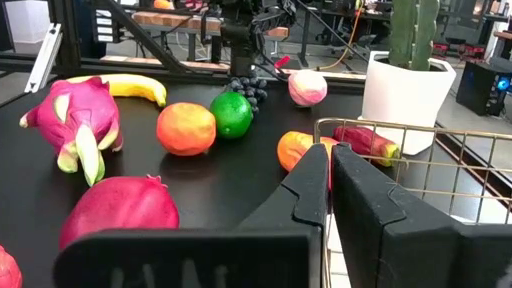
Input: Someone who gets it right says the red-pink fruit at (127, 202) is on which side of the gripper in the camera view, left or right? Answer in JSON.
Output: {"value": "left"}
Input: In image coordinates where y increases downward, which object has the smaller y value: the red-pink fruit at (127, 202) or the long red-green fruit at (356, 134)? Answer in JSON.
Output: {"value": "the long red-green fruit"}
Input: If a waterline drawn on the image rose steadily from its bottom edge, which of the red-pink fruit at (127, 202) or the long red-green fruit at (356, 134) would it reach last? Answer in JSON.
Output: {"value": "the long red-green fruit"}
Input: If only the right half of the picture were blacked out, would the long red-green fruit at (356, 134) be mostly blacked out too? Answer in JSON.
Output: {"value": "yes"}
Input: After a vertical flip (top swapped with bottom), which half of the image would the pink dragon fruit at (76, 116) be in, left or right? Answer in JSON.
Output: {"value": "left"}
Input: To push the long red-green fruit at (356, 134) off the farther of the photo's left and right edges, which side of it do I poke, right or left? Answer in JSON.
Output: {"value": "right"}
